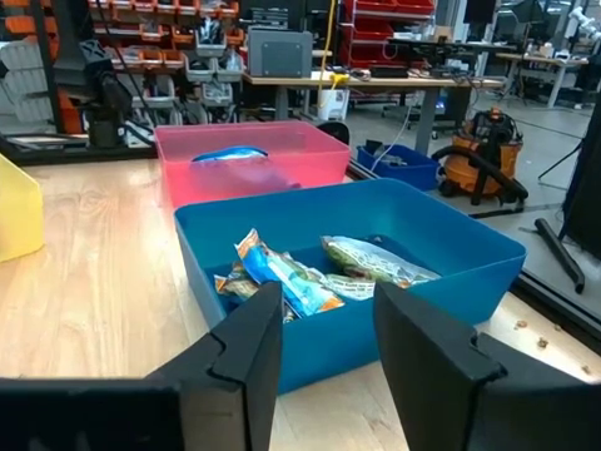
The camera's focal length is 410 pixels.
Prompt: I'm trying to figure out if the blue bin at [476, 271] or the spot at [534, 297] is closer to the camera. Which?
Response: blue bin at [476, 271]

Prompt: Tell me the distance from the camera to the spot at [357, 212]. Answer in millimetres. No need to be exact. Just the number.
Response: 442

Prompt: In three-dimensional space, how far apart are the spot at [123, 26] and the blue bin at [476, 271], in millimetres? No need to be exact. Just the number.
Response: 1945

